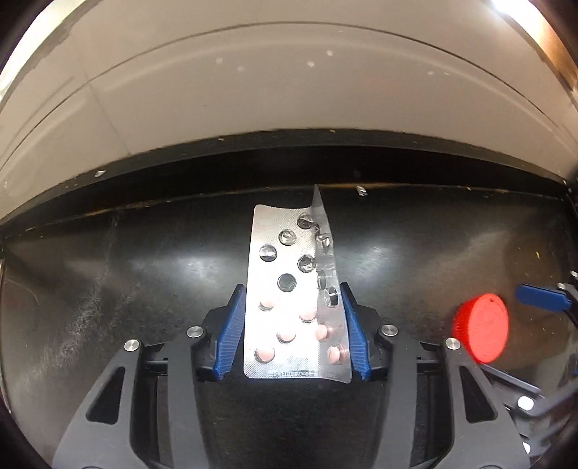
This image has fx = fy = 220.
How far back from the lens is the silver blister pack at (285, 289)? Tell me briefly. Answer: The distance from the camera to the silver blister pack at (285, 289) is 12.8 centimeters.
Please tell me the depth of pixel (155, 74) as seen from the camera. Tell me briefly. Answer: In camera coordinates, pixel (155, 74) has a depth of 8.9 centimeters.
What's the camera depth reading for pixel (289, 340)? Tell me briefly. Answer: The depth of pixel (289, 340) is 11.4 centimeters.
